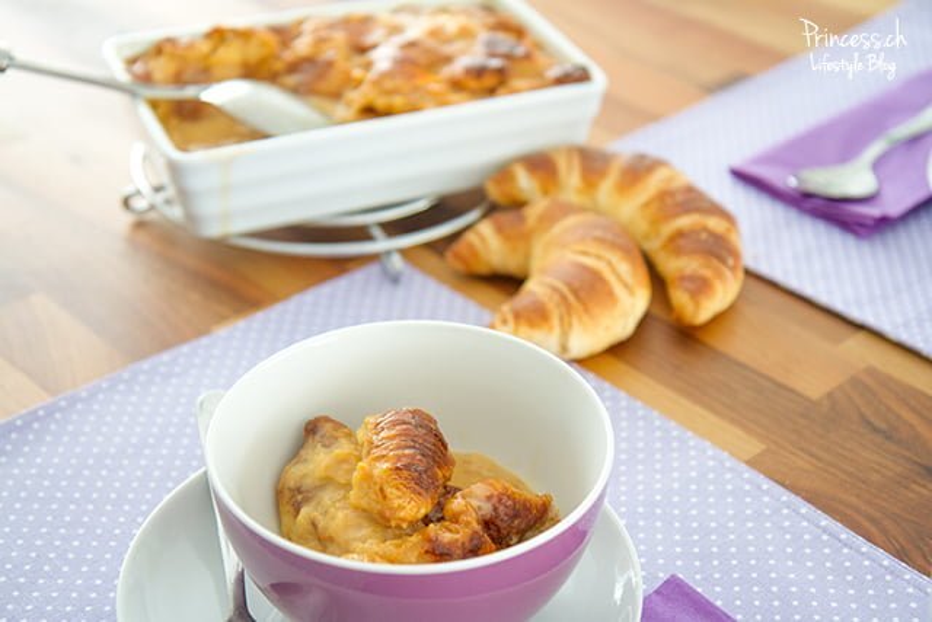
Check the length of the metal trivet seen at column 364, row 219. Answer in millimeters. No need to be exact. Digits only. 178
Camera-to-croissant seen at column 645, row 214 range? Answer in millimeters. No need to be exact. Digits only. 886
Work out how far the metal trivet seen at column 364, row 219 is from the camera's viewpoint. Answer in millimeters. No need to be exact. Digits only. 901
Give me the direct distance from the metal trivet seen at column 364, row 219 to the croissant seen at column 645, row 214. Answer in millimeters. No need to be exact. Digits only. 139
